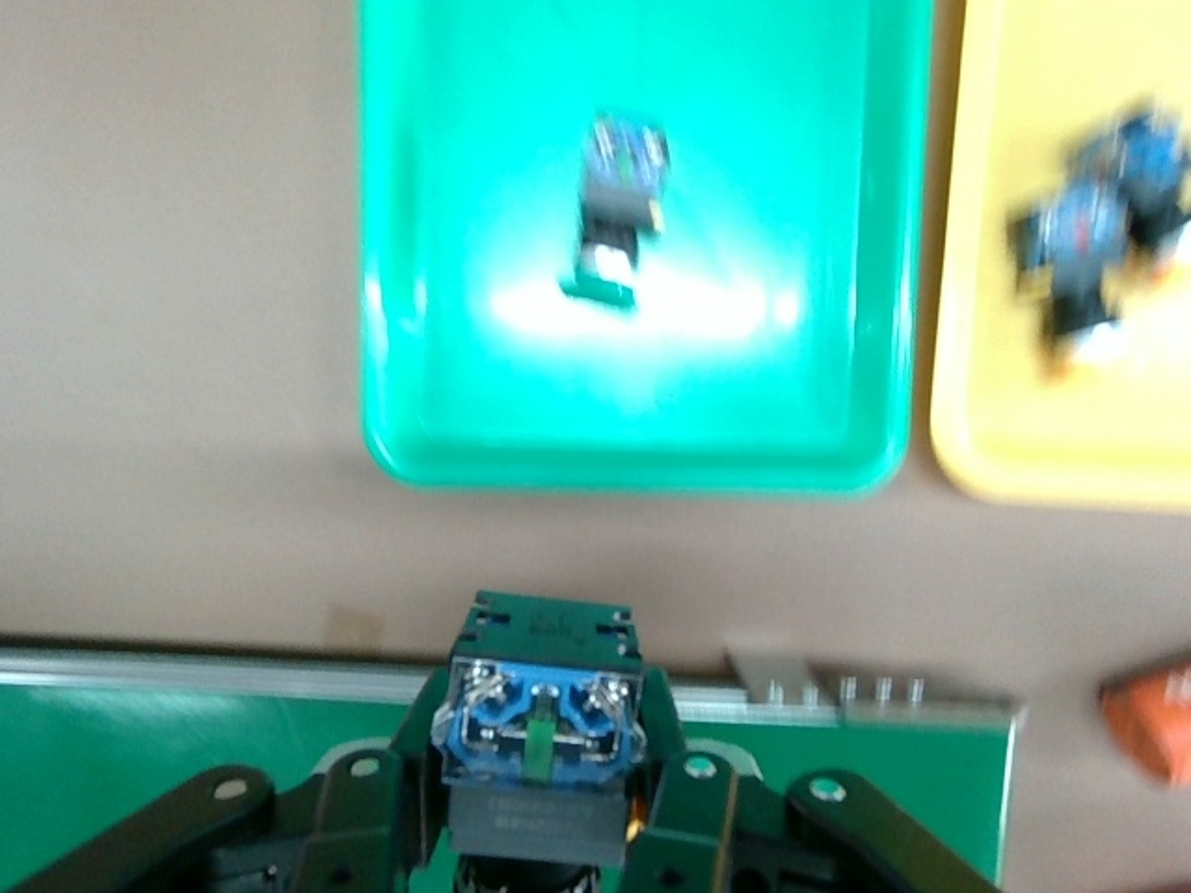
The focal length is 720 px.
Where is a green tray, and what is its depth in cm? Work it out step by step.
Location: (754, 371)
Edge pixels: (363, 246), (916, 246)
Apparent size = 916 − 363 = 553 px
Real size ≈ 25.0 cm
Depth = focal length × real size ÷ apparent size = 720 × 25.0 ÷ 553 = 32.5 cm
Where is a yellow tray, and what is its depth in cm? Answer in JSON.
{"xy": [1052, 66], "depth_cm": 33.5}
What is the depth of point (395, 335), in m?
0.339
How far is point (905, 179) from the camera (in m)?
0.321
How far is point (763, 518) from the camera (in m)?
0.357
